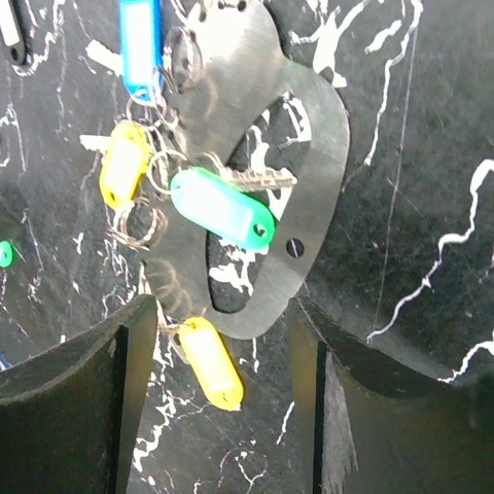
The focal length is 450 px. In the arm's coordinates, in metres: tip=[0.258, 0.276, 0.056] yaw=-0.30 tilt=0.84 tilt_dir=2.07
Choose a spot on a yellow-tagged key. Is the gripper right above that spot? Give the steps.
Yellow-tagged key: pixel (204, 347)
Going straight down, the gripper lands at: (285, 269)
Error right in the picture ≈ -0.042 m
Error up in the picture ≈ -0.050 m
Picture right, in the arm's axes = (cos(yaw), sin(yaw)) = (cos(-0.30), sin(-0.30)) = (0.955, -0.296)
Picture up, in the arm's axes = (-sin(yaw), cos(yaw)) = (0.296, 0.955)
Move = error right × picture right + error up × picture up = -0.042 × (0.955, -0.296) + (-0.050) × (0.296, 0.955) = (-0.055, -0.035) m
Goal = tip + move = (0.258, 0.276) + (-0.055, -0.035) = (0.203, 0.241) m
Distance to move = √((-0.055)² + (-0.035)²) = 0.065 m
Lined up (within 0.02 m)? 0.065 ≥ 0.02, so no
